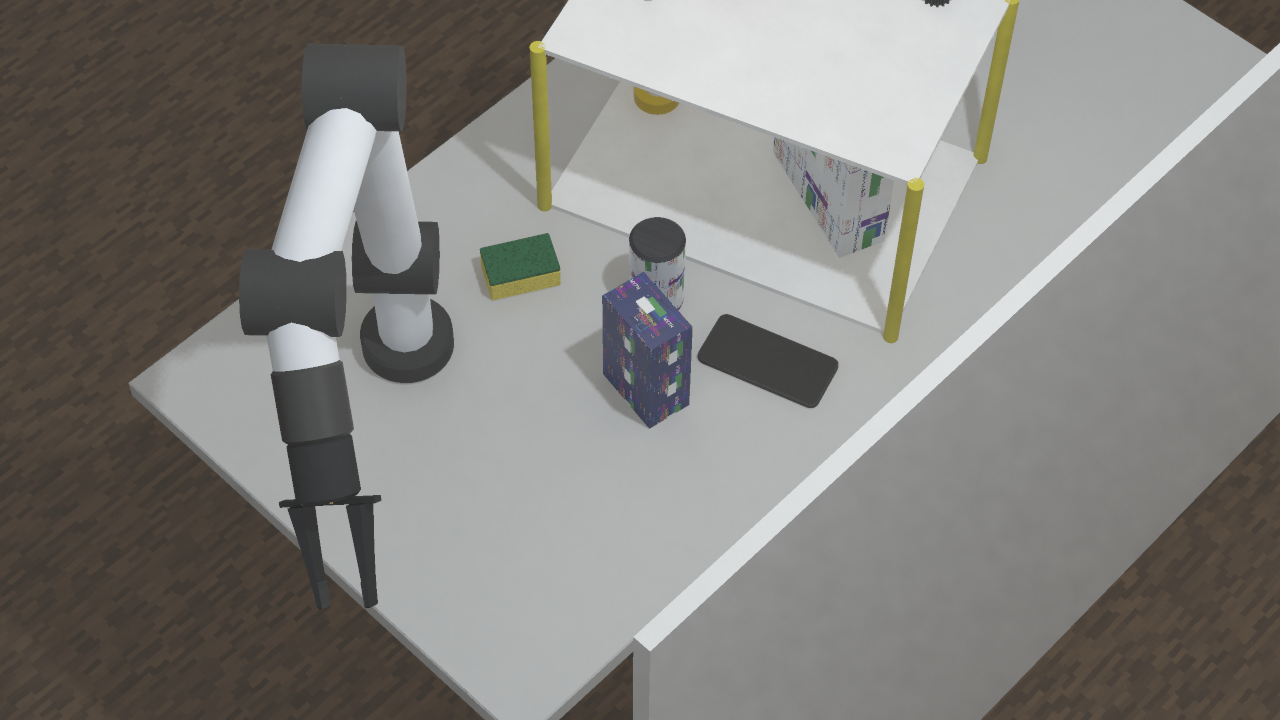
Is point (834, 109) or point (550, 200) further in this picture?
point (550, 200)

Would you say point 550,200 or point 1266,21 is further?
point 1266,21

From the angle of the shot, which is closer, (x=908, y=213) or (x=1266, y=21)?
(x=908, y=213)

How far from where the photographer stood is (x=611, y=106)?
2.981m

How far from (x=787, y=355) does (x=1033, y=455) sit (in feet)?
1.105

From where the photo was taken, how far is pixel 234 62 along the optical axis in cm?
389.5

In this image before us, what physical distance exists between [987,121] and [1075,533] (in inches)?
21.12

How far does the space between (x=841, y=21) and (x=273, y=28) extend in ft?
4.993

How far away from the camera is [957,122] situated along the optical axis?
297.9cm

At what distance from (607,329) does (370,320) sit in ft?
0.965

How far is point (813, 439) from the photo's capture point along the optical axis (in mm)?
2711

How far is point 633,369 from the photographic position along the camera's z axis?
2.661 m

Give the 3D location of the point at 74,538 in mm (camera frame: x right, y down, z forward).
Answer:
(-815, 257, 3384)

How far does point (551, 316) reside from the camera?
9.206 feet

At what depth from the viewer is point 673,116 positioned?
117.01 inches

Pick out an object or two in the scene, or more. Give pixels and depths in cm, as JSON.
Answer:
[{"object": "phone", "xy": [768, 360], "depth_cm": 276.2}, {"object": "can", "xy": [659, 256], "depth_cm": 270.5}]

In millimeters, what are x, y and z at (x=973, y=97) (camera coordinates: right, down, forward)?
(427, -336, 3002)

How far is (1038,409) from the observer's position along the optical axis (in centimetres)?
248.2
